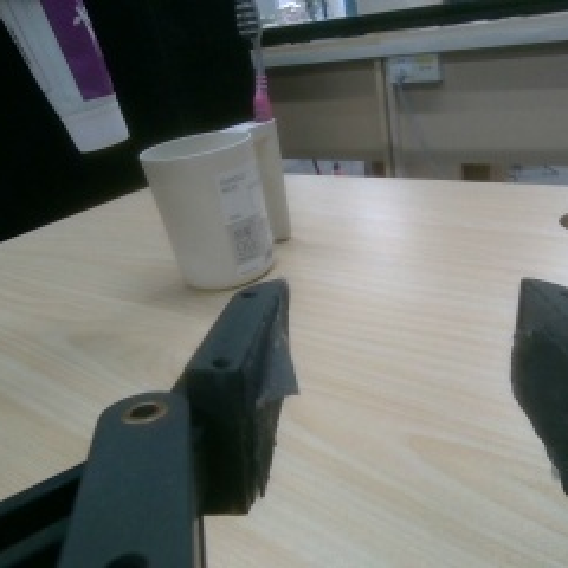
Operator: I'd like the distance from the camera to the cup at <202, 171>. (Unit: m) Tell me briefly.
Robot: The cup at <202, 171> is at a depth of 0.321 metres.
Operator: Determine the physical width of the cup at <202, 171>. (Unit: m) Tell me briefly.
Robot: Measured across, the cup at <202, 171> comes to 0.068 metres.
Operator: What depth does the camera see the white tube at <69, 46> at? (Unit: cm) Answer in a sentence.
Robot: Measured from the camera, the white tube at <69, 46> is 24.4 centimetres away.
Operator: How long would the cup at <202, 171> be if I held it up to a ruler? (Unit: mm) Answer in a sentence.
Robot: From one end to the other, the cup at <202, 171> is roughly 116 millimetres.
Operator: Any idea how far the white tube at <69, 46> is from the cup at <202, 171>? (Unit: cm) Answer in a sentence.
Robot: The direct distance between the white tube at <69, 46> and the cup at <202, 171> works out to 9.8 centimetres.
